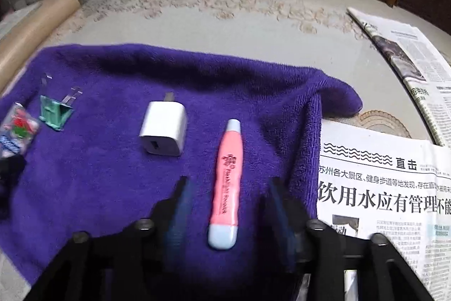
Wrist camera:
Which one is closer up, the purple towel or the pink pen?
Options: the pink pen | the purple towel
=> the pink pen
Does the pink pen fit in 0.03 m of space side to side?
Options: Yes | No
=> Yes
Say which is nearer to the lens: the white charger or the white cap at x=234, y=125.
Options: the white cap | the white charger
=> the white charger
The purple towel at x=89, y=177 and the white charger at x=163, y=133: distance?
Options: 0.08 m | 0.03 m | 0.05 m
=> 0.08 m
